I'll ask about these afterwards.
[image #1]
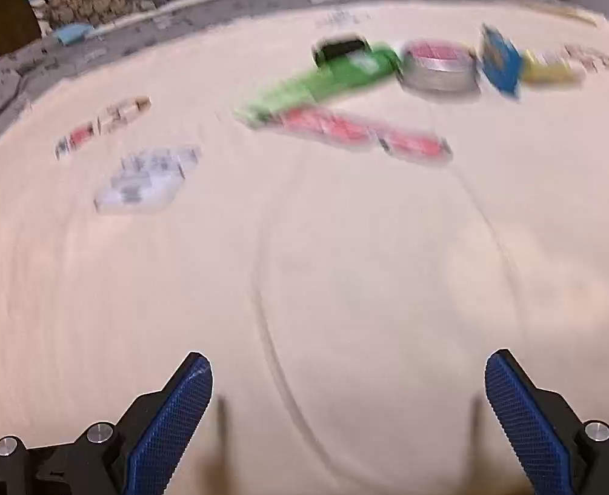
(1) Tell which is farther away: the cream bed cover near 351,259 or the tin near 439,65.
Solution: the tin
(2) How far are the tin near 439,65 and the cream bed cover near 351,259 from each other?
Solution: approx. 19.1 cm
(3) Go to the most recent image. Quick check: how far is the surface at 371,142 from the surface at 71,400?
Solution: approx. 21.7 cm
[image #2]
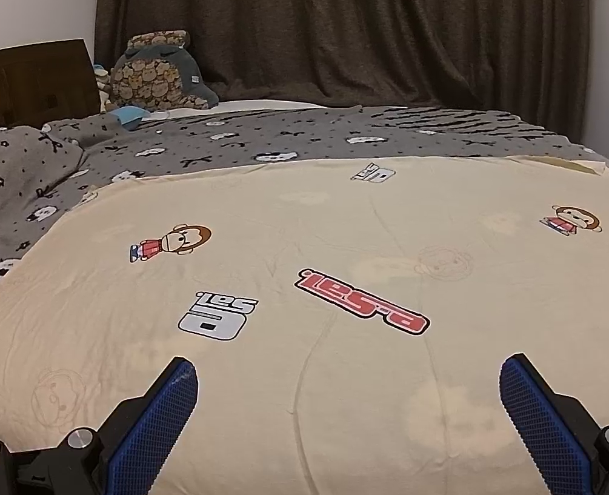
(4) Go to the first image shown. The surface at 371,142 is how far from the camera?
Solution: approx. 22.2 cm
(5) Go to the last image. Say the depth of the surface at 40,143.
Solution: approx. 80.6 cm
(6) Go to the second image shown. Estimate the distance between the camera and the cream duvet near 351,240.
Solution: approx. 45.6 cm
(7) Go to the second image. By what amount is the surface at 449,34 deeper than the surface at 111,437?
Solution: approx. 139.5 cm
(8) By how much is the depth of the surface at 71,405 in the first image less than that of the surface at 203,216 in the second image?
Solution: 42.8 cm
